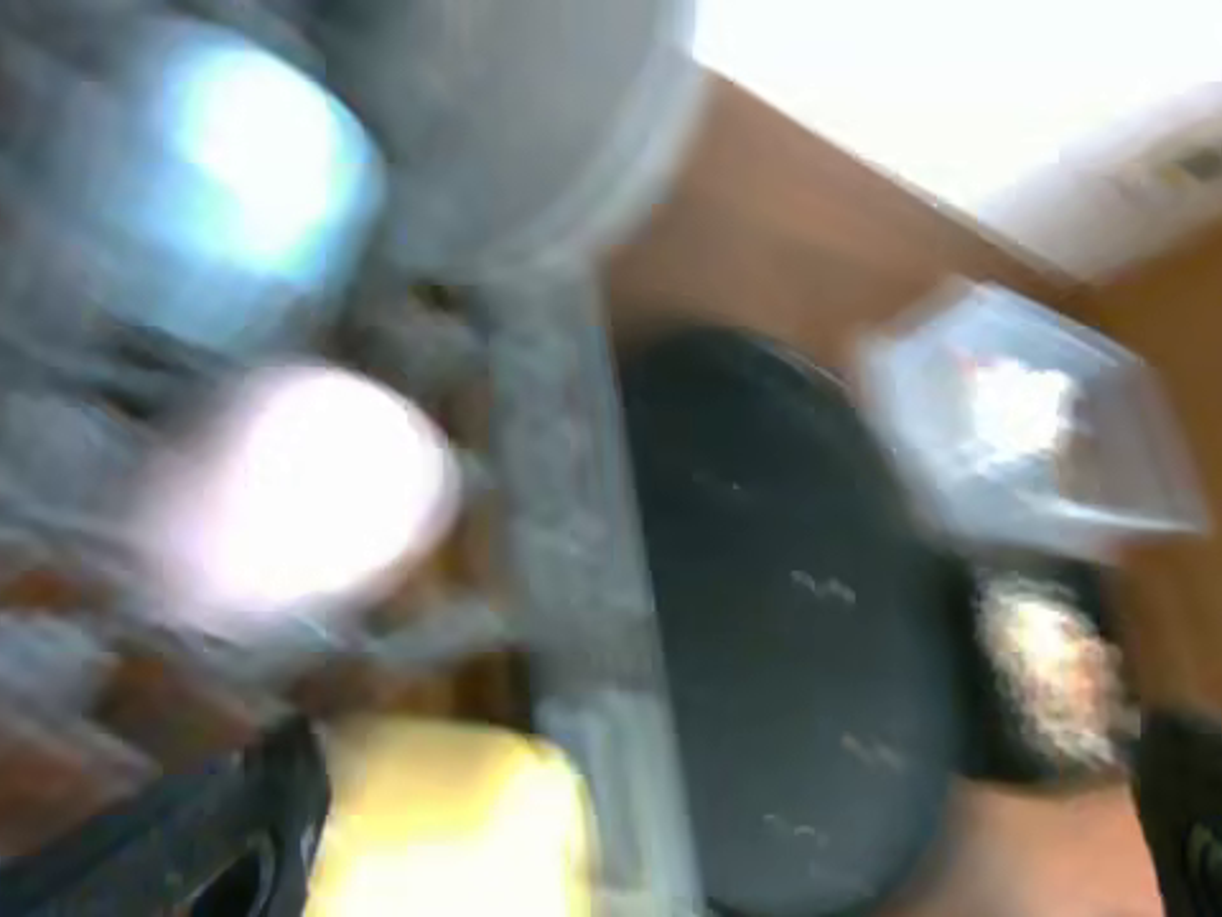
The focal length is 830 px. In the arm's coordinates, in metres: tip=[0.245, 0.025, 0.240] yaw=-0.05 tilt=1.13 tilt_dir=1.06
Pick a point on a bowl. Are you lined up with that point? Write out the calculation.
Bowl: pixel (456, 816)
Spot straight below the gripper: (170, 839)
Offset right in the image ≈ 0.070 m
Offset up in the image ≈ 0.008 m
Image right, in the arm's axes = (cos(yaw), sin(yaw)) = (cos(-0.05), sin(-0.05)) = (0.999, -0.050)
Image up, in the arm's axes = (-sin(yaw), cos(yaw)) = (0.050, 0.999)
Move = offset right × image right + offset up × image up = 0.070 × (0.999, -0.050) + 0.008 × (0.050, 0.999) = (0.070, 0.004) m
Target = tip + move = (0.245, 0.025) + (0.070, 0.004) = (0.315, 0.029) m
Length of the move = √(0.070² + 0.004²) = 0.070 m
Lined up (within 0.02 m)? 0.070 ≥ 0.02, so no
